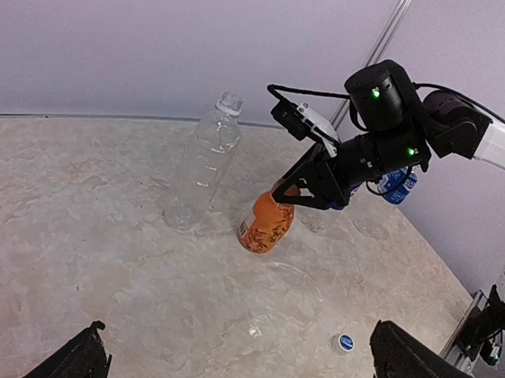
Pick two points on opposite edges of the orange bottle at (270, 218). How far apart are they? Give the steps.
Actual span ≈ 6.1 cm
Edge pixels: (254, 206), (286, 231)
Apparent span = √((286 - 254)² + (231 - 206)²) = 41 px
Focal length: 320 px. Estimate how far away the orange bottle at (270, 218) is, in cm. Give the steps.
Distance from the camera = focal length · actual span / apparent span = 320 · 6.1 / 41 = 47.6 cm
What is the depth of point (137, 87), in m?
0.636
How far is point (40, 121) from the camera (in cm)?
51.7
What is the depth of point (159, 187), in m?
0.517
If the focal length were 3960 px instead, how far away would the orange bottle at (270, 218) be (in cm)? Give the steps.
Distance from the camera = focal length · actual span / apparent span = 3960 · 6.1 / 41 = 589.2 cm
